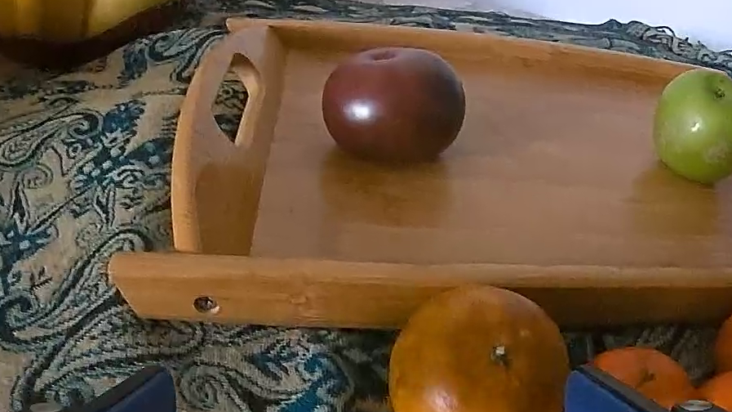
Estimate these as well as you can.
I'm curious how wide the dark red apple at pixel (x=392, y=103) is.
It measures about 6.5 cm.
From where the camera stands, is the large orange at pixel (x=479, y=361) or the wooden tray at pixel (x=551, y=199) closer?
It's the large orange.
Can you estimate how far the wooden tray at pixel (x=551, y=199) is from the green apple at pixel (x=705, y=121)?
I'd say 9.4 cm.
